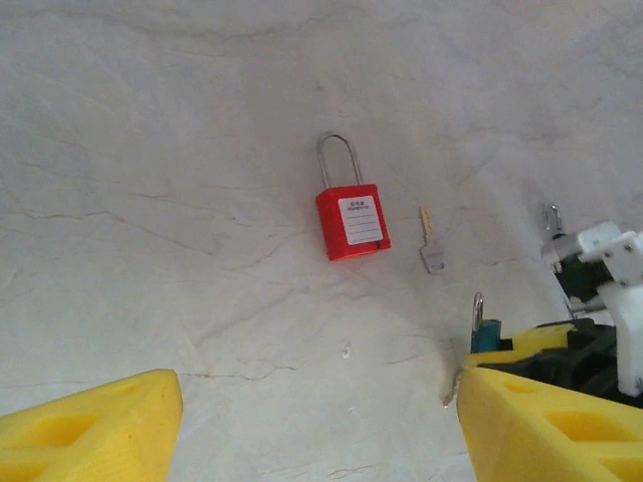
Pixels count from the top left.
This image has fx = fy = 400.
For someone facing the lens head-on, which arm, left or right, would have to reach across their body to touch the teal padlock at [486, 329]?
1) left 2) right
2) right
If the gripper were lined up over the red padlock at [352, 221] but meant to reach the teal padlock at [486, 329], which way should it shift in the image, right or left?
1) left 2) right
2) right
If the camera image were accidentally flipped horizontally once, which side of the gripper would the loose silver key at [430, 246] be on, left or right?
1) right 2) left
2) left
